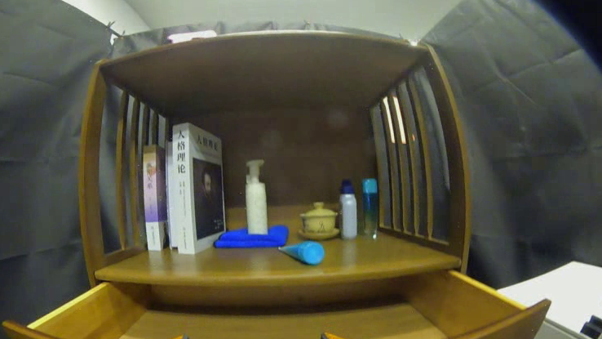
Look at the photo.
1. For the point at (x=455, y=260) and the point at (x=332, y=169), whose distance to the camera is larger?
the point at (x=332, y=169)
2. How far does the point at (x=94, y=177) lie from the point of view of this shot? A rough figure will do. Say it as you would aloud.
two hundred ninety-seven millimetres
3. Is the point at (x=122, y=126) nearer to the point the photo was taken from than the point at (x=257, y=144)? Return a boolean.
true
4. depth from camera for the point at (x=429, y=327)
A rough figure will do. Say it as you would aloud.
two hundred ninety-four millimetres
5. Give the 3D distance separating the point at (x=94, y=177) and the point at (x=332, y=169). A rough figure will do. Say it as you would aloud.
five hundred thirty-seven millimetres
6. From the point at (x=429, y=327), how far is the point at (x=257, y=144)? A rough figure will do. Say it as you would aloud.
five hundred ninety-one millimetres
